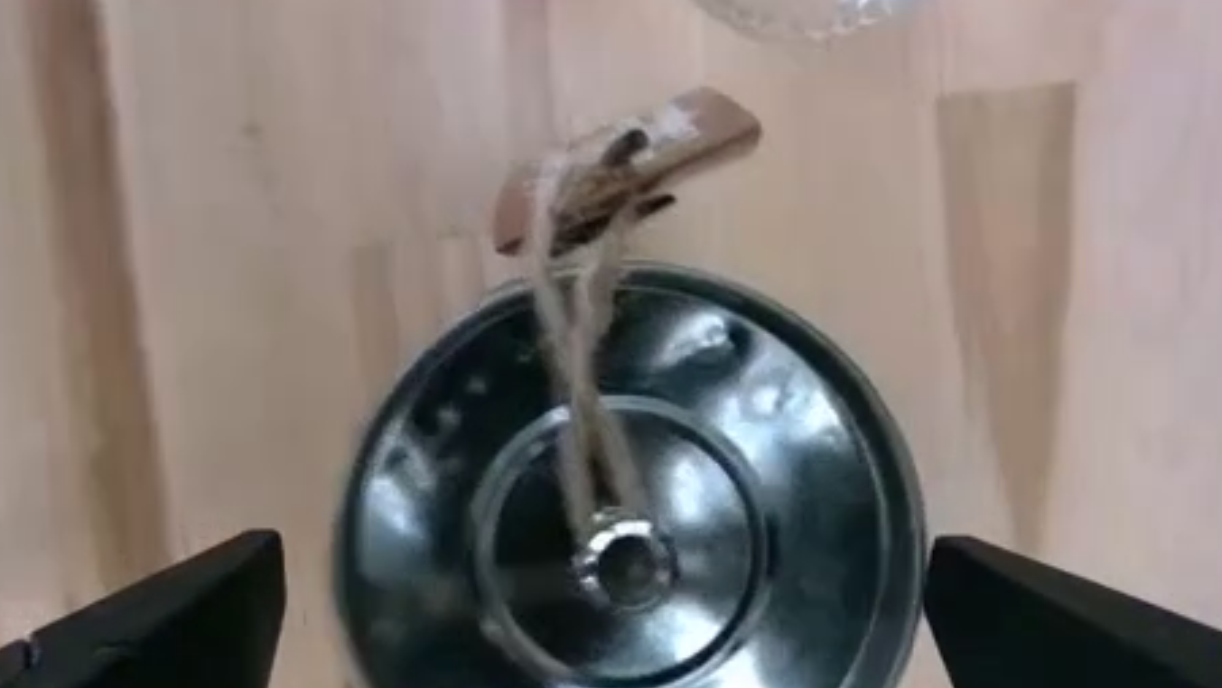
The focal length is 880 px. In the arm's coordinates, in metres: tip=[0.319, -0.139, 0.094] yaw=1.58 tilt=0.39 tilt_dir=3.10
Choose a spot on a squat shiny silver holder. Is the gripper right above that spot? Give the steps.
Squat shiny silver holder: pixel (632, 553)
Where the gripper would land: (611, 591)
Error right in the image ≈ 0.002 m
Error up in the image ≈ 0.005 m
Image right, in the arm's axes = (cos(yaw), sin(yaw)) = (cos(1.58), sin(1.58)) = (-0.009, 1.000)
Image up, in the arm's axes = (-sin(yaw), cos(yaw)) = (-1.000, -0.009)
Move = error right * image right + error up * image up = 0.002 * (-0.009, 1.000) + 0.005 * (-1.000, -0.009) = (-0.005, 0.002) m
New position = tip + move = (0.319, -0.139) + (-0.005, 0.002) = (0.314, -0.137) m
Length of the move = sqrt((-0.005)^2 + 0.002^2) = 0.005 m
Lined up (within 0.02 m)? 0.005 < 0.02, so yes
